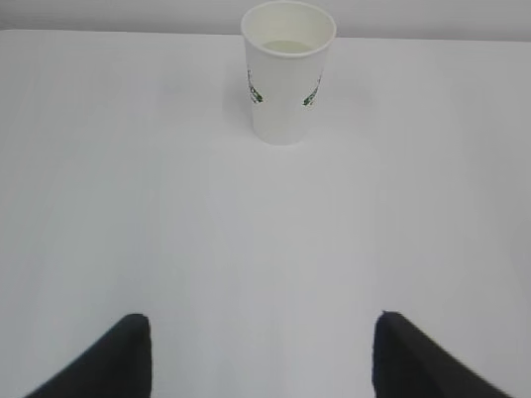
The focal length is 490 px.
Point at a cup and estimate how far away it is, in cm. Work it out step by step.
Pixel: (287, 35)
Edge pixels: (247, 61), (319, 82)
Size in the image = √((319 - 247)² + (82 - 61)²) = 75 px
Actual size ≈ 6.9 cm
Distance from the camera = focal length · actual size / size in the image = 490 · 6.9 / 75 = 45.1 cm
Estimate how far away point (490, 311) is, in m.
0.392
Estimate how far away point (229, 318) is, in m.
0.381
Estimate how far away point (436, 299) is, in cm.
39.7
